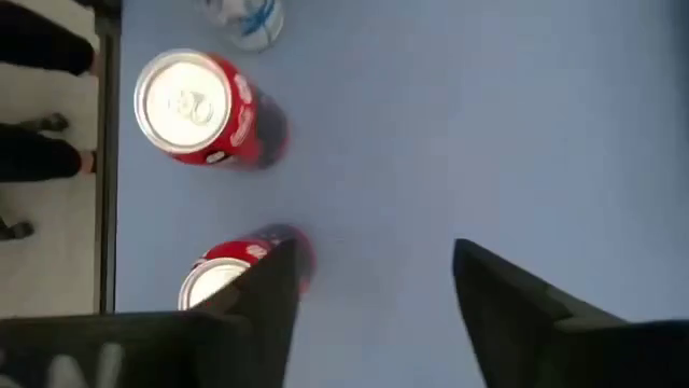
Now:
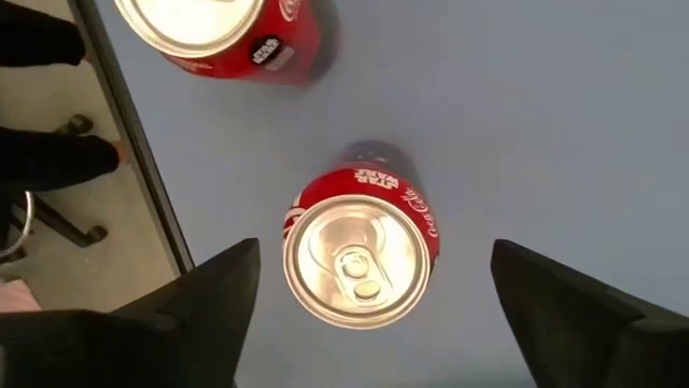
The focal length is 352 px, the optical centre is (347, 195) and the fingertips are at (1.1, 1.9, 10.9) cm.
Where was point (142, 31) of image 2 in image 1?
[147, 128]
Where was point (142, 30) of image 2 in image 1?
[147, 128]
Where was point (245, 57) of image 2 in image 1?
[202, 159]
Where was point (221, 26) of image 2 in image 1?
[193, 137]
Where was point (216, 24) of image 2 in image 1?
[191, 136]
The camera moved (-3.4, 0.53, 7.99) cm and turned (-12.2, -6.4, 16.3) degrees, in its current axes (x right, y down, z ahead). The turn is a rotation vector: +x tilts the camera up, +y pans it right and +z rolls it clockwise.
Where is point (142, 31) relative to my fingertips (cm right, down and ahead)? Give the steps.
In image 1: (147, 128)
Lens distortion: small
Corrected for the turn = (147, 128) rotated by (12.2, 6.4, -16.3) degrees = (167, 108)
Shift in y = 108 - 31 = 77 px
Pixels from centre = 108 - 195 = -87 px
Depth = (focal length * move down - pixels from centre * move ahead) / shift = (352 * 0.53 - (-87) * 7.99) / 77 = (186.56 - (-695.13)) / 77 = 881.69 / 77 = 11.5 cm
Right of the camera = (x - centre x) * depth / focal length = (142 - 347) * 11.5 / 352 = -6.7 cm
Down from the camera = (y - centre y) * depth / focal length = (31 - 195) * 11.5 / 352 = -5.4 cm
Offset = (right, down, depth) - fingertips = (-6.7, -5.4, 11.5) - (1.1, 1.9, 10.9) = (-7.8, -7.3, 0.6) cm
Would the fingertips close on that exact spot? no
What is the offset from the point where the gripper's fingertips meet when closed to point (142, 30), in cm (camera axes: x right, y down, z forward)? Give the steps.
In image 1: (147, 128)
Lens distortion: small
Corrected for the turn = (147, 128) rotated by (12.2, 6.4, -16.3) degrees = (167, 108)
Shift in y = 108 - 30 = 78 px
Pixels from centre = 108 - 195 = -87 px
Depth = (focal length * move down - pixels from centre * move ahead) / shift = (352 * 0.53 - (-87) * 7.99) / 78 = (186.56 - (-695.13)) / 78 = 881.69 / 78 = 11.3 cm
Right of the camera ≈ -6.7 cm
Down from the camera ≈ -5.4 cm
Offset = (right, down, depth) - fingertips = (-6.7, -5.4, 11.3) - (1.1, 1.9, 10.9) = (-7.8, -7.3, 0.4) cm
Would the fingertips close on that exact spot? no
